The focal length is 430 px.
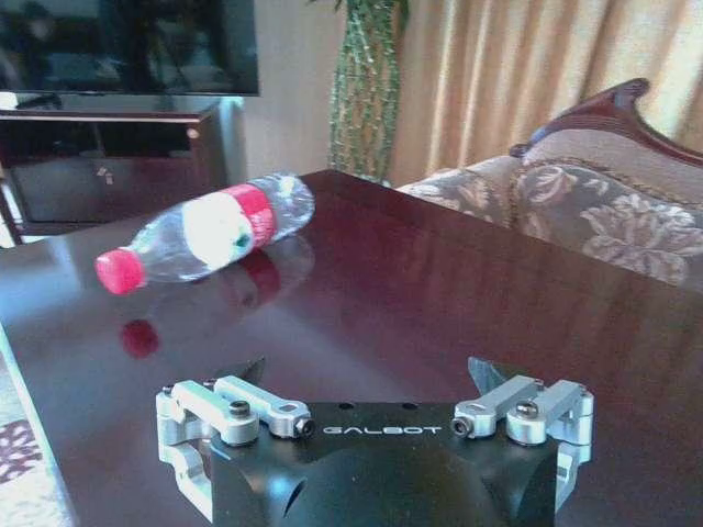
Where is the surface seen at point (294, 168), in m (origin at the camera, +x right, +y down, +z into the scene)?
(-0.327, -0.616, 2.703)

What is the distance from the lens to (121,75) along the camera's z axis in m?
2.01

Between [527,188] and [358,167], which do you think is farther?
[358,167]

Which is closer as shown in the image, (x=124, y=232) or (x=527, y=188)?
(x=124, y=232)

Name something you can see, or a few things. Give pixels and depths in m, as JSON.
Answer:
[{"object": "bottle", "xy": [210, 231], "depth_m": 0.356}, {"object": "black TV cabinet", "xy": [111, 154], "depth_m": 2.078}]

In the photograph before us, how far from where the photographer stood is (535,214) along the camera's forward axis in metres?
1.30

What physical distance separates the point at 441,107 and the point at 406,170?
46.3cm

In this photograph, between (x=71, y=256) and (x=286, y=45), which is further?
(x=286, y=45)

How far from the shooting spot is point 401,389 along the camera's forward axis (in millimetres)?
265

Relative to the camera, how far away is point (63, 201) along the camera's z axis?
2185 mm

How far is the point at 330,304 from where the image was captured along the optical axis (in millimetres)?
344

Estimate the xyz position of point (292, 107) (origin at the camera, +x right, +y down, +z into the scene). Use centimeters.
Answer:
(-32.8, -96.5, 259.5)

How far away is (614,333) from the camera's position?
12.31 inches

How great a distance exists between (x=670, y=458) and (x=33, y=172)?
8.557 ft

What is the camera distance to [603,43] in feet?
5.76

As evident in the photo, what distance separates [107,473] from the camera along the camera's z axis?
0.21 m

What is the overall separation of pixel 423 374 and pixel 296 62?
101.70 inches

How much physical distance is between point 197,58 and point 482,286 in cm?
209.6
